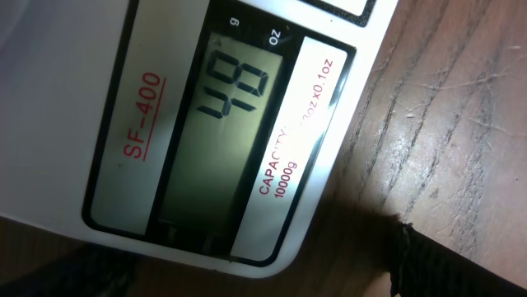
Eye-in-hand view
(1) What lateral offset do the fingertips have to make up to be aligned with the scale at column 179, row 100? [cm] Roughly is fine. Number only. Positive means right.
Solution: -2
(2) Estimate how far from the lens the scale is. [cm] Roughly is fine. Number only.
Solution: 7
